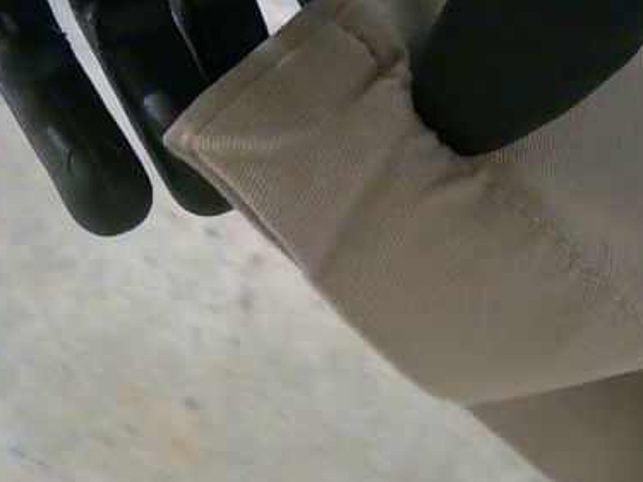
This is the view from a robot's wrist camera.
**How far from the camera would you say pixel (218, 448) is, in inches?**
22.3 inches.

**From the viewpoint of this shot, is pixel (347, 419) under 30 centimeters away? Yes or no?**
No.

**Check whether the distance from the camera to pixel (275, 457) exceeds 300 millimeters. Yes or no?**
Yes.

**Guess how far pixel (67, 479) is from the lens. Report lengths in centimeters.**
59.9 centimeters.

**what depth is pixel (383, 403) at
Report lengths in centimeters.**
54.0 centimeters.

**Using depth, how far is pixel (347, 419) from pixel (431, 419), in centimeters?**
6.7 centimeters.

